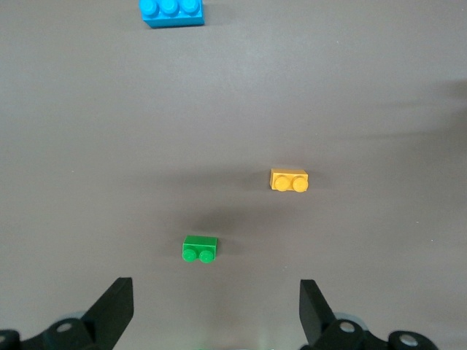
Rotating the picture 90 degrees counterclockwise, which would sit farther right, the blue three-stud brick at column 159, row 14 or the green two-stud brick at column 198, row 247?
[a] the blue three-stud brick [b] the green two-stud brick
b
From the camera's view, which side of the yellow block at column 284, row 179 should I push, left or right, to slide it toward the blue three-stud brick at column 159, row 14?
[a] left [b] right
b
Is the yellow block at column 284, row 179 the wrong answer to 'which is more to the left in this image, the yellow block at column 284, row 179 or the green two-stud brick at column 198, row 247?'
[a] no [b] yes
b
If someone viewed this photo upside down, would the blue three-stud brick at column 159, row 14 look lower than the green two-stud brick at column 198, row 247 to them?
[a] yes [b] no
a
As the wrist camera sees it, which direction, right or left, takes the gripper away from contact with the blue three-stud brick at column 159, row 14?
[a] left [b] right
b
